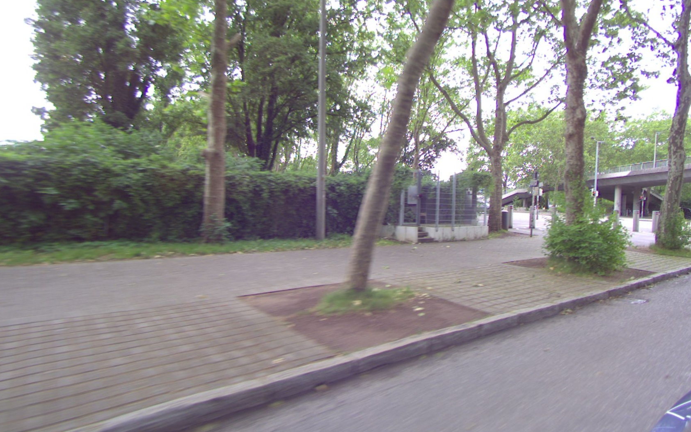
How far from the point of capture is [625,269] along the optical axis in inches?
391

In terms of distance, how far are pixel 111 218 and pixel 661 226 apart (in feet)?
59.9

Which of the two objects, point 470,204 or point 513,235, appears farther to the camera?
point 513,235

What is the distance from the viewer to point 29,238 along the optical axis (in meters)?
10.5

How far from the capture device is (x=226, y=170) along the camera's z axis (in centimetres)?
1284

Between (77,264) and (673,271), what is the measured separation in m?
13.6

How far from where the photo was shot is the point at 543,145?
5883 centimetres

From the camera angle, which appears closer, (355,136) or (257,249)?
(257,249)

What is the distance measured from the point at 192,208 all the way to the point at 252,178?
2134 mm

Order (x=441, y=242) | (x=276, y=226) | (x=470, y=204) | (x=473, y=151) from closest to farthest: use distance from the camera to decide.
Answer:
1. (x=276, y=226)
2. (x=441, y=242)
3. (x=470, y=204)
4. (x=473, y=151)

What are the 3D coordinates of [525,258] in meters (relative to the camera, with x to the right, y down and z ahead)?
(4.96, 1.14, 11.16)

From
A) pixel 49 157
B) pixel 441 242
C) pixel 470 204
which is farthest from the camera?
pixel 470 204

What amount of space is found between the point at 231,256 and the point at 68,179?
4.56 m

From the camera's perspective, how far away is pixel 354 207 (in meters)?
15.7

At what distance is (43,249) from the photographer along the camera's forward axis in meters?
9.69

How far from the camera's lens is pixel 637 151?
59.6 m

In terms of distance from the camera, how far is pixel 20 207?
32.4ft

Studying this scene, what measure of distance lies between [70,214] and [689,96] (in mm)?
19585

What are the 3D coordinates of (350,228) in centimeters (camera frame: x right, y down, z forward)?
(18, 46, 1522)

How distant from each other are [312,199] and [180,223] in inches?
181

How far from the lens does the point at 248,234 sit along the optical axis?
13.6m

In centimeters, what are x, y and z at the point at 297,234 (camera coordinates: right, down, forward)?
(-166, 62, 1431)

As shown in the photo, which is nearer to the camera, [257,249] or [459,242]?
[257,249]
